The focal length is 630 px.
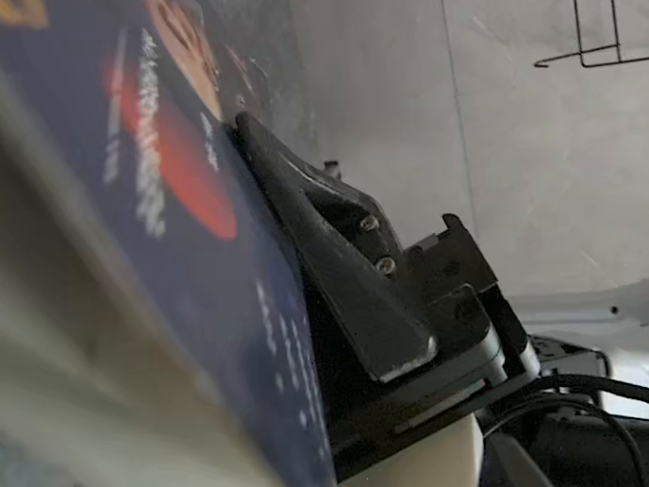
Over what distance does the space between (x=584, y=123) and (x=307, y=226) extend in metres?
0.70

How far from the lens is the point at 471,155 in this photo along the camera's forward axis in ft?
2.72

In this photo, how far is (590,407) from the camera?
0.732ft

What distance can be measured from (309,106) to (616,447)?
2.107 ft

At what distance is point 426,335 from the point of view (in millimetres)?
177

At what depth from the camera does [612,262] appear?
841 millimetres

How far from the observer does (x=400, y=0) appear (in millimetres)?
765

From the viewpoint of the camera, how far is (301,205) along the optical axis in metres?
0.16

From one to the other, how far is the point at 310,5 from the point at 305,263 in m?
0.69

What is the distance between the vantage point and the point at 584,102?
0.76m

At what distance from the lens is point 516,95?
779 millimetres

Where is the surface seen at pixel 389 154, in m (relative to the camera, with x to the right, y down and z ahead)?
(0.087, -0.118, 0.858)

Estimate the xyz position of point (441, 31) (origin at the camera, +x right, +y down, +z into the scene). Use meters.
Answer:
(0.147, -0.251, 0.768)

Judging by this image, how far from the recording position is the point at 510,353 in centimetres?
19.1

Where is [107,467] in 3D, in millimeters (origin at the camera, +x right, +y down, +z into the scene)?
(-21, 19, 65)
